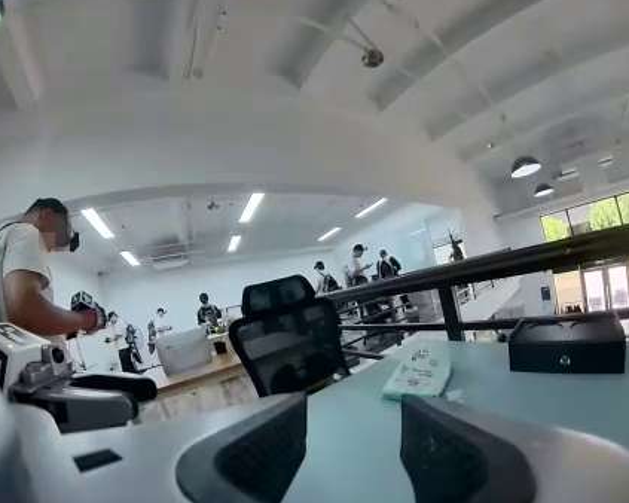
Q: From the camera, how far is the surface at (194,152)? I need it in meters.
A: About 2.010 m
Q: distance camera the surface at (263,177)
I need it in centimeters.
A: About 229.8 cm
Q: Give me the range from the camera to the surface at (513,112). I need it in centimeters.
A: About 297.4 cm
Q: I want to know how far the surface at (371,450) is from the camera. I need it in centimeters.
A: About 28.1 cm
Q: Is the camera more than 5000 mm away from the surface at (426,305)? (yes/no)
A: No
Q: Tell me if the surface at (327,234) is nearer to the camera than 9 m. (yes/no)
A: Yes
